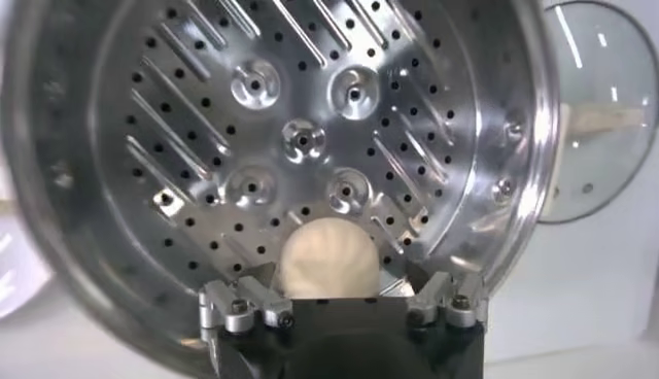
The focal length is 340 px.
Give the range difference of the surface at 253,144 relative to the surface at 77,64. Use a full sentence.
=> Relative to the camera, the surface at 253,144 is deeper than the surface at 77,64 by 5.6 centimeters.
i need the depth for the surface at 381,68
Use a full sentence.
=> The surface at 381,68 lies at roughly 25.5 centimeters from the camera.
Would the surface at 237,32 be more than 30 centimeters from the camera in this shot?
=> No.
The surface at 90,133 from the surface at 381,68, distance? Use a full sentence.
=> The 3D distance between the surface at 90,133 and the surface at 381,68 comes to 20.5 centimeters.
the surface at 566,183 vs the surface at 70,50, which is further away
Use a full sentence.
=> Comparing the surface at 566,183 with the surface at 70,50, the object at greater depth is the surface at 566,183.
